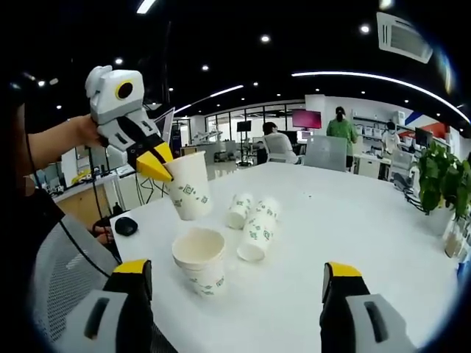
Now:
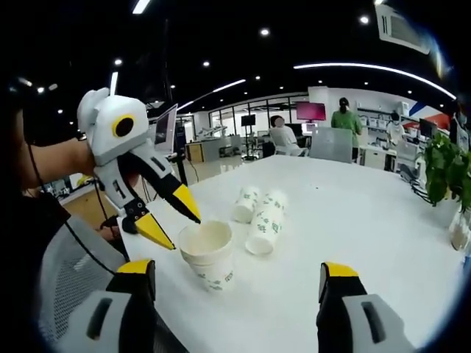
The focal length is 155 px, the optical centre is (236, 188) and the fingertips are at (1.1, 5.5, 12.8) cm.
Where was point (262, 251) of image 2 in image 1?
[253, 257]
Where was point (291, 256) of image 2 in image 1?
[282, 262]
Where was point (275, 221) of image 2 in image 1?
[266, 229]
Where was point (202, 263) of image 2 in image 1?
[193, 268]
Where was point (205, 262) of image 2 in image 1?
[197, 267]
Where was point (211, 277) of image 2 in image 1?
[203, 282]
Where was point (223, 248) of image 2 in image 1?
[214, 254]
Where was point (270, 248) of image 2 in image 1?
[261, 254]
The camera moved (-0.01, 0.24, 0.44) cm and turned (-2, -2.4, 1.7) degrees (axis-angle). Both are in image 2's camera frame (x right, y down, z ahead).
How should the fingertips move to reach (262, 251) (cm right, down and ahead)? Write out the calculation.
Match in image 1: (253, 257)
Lens distortion: small
With the camera's turn undone = (253, 257) rotated by (2, 2.4, -1.7) degrees = (261, 250)
Parallax in x = 261 - 262 = -1 px, too small to triangulate
Depth ≈ 26.6 cm
Right of the camera ≈ 4.7 cm
Down from the camera ≈ 11.5 cm
From the fingertips = (right, down, depth) - fingertips = (4.7, 11.5, 26.6) - (1.1, 5.5, 12.8) = (3.6, 6.0, 13.8) cm
Between the fingers? no
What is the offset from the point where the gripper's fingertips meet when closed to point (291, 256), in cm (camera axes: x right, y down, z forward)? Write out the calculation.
Match in image 1: (282, 262)
Lens distortion: too large to triangulate
Depth ≈ 25.9 cm
Right of the camera ≈ 10.2 cm
Down from the camera ≈ 12.7 cm
From the fingertips = (right, down, depth) - fingertips = (10.2, 12.7, 25.9) - (1.1, 5.5, 12.8) = (9.1, 7.2, 13.1) cm
Between the fingers? no
